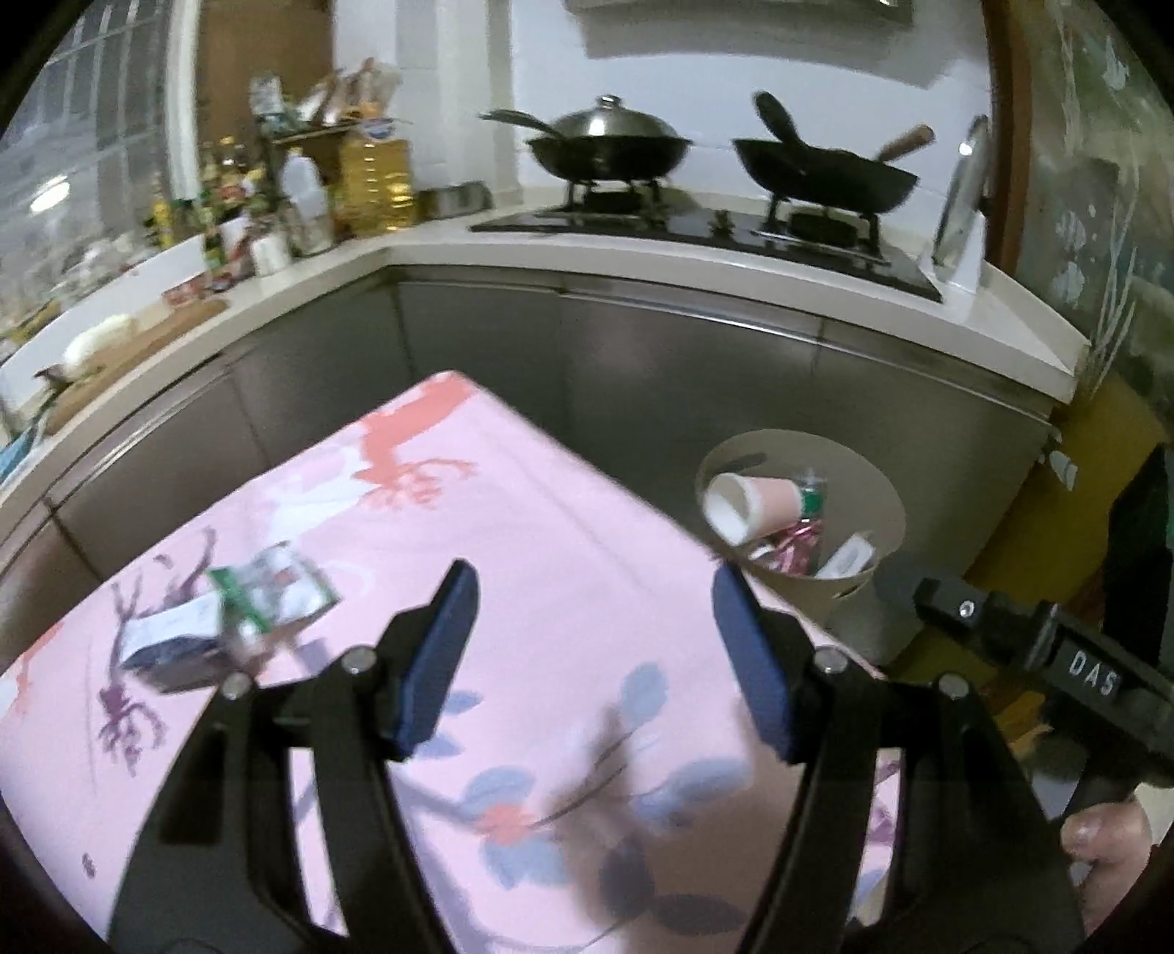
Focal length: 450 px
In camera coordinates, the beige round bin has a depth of 43 cm.
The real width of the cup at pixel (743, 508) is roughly 6 cm.
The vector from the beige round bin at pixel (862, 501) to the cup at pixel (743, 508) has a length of 16 cm.
